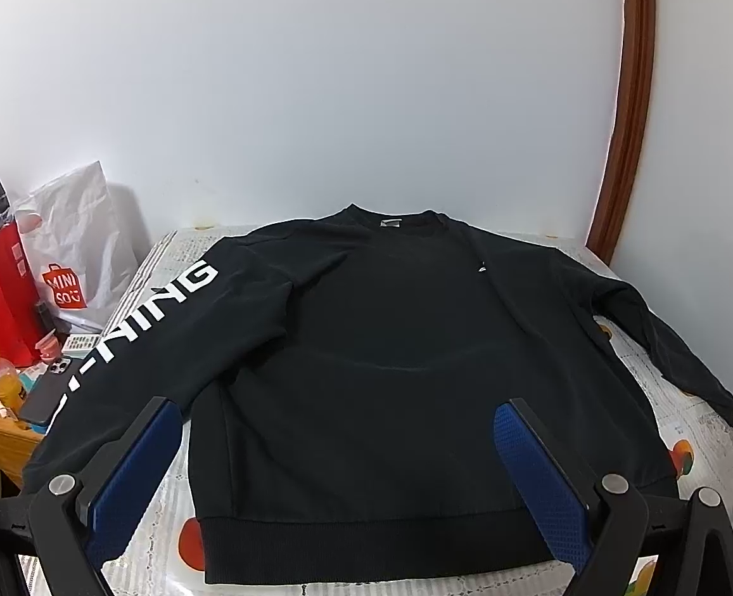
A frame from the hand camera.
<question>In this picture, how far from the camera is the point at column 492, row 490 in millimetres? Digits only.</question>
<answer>282</answer>
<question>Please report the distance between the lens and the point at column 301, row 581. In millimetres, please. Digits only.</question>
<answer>216</answer>
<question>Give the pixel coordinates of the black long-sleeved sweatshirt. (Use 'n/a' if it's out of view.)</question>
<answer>column 376, row 371</answer>
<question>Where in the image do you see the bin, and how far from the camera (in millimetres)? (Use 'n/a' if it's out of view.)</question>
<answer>n/a</answer>
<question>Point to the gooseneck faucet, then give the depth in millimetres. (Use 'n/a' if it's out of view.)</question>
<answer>n/a</answer>
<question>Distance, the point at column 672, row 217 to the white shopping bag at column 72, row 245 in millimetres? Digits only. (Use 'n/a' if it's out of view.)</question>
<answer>1087</answer>
